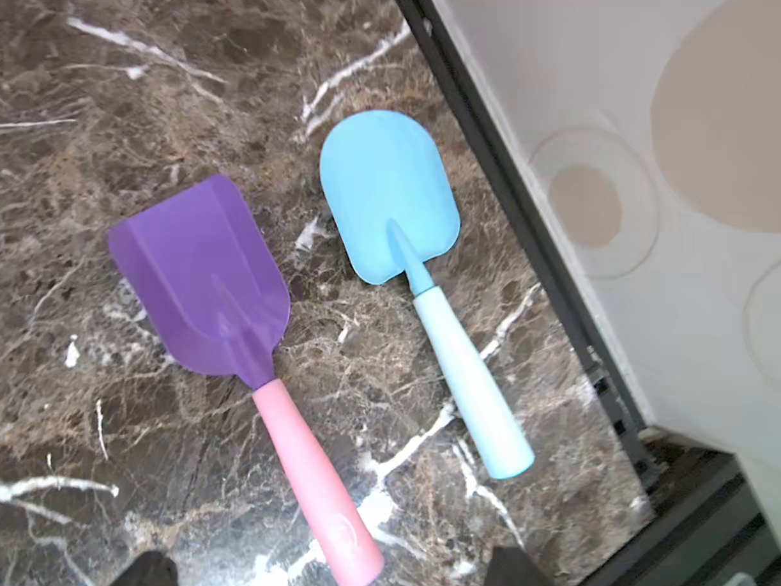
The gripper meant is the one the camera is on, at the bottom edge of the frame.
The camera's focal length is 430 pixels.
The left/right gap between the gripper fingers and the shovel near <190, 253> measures 7 centimeters left.
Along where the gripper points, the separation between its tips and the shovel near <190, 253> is 14 centimeters.
